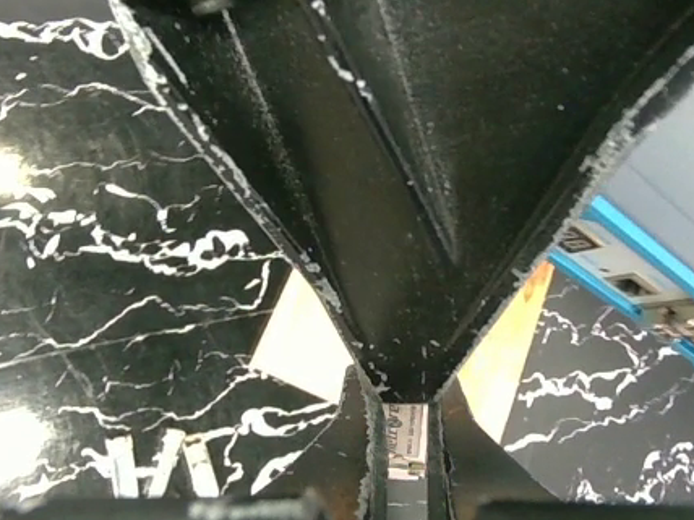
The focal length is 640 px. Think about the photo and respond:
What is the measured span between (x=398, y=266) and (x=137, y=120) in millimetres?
408

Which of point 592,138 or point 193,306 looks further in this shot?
point 193,306

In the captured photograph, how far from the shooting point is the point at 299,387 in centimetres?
47.5

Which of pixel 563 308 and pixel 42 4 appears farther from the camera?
pixel 563 308

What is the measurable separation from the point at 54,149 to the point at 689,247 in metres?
0.390

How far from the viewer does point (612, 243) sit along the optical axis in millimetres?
199

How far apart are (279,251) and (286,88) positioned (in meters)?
0.405

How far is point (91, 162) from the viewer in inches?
17.52

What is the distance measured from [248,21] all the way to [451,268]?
0.042 m

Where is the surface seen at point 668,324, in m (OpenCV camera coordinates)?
(0.119, 0.024, 0.223)

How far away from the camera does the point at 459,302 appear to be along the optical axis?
0.095 m

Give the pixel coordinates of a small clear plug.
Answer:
[409, 446]

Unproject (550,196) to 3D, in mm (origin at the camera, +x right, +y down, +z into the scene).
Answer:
(26, -8, 78)

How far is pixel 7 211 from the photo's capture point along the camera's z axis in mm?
420

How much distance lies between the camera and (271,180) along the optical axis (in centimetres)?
9.0

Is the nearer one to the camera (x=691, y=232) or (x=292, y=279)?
(x=691, y=232)

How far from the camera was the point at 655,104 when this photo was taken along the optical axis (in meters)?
0.062

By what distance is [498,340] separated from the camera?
0.545 meters
